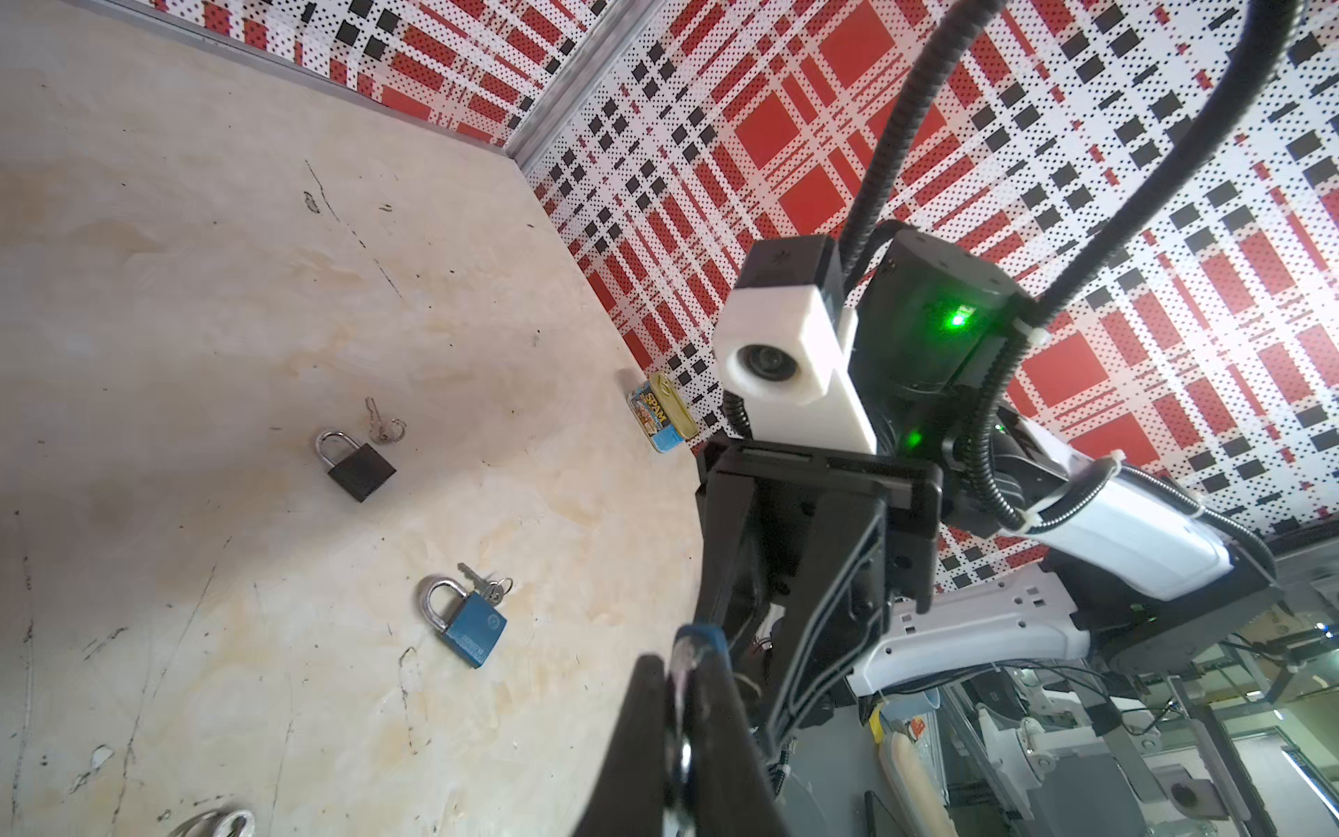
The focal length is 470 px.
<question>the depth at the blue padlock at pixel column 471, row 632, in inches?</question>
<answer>roughly 13.1 inches</answer>
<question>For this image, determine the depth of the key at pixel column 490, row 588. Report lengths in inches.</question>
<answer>roughly 14.5 inches</answer>
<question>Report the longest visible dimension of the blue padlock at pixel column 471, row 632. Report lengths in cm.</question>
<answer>roughly 6.4 centimeters</answer>
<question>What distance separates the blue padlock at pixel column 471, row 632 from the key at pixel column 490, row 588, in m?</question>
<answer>roughly 0.040 meters</answer>
